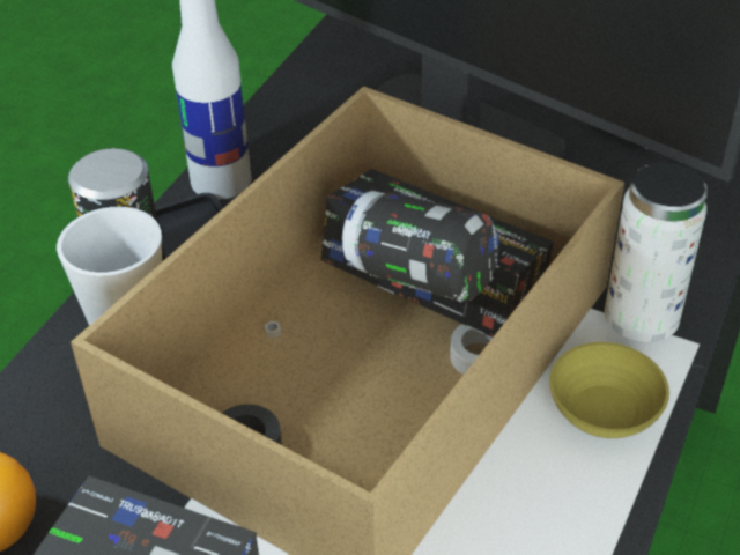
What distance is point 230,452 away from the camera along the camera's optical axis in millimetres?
802

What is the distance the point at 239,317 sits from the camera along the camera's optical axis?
3.342ft

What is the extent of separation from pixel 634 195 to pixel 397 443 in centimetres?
26.8

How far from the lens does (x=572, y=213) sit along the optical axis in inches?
39.59

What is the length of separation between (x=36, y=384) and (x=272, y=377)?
19.6 cm

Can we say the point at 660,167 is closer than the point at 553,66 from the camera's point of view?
Yes

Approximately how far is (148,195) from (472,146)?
0.284 metres

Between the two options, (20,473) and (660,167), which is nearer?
(20,473)

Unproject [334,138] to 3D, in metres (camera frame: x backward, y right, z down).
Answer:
(-1.044, -0.032, -0.125)

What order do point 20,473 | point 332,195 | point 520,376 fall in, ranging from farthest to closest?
point 332,195 > point 520,376 > point 20,473

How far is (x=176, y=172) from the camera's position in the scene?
2.383 metres

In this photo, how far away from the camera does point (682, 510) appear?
1768 millimetres

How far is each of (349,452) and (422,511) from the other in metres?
0.102

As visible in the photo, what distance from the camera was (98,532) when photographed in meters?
0.782

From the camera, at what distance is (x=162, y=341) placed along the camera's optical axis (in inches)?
36.62

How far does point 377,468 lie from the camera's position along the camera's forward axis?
898 mm

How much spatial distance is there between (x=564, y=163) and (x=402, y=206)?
0.537ft

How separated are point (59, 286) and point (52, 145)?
1.437 feet

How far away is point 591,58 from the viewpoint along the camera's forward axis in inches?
39.30

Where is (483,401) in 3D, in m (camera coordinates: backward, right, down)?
(-0.854, 0.084, 0.091)

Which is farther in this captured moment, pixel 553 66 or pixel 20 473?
pixel 553 66

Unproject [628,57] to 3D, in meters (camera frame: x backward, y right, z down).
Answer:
(-0.973, 0.217, -0.185)

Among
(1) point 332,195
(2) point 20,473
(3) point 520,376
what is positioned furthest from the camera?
(1) point 332,195
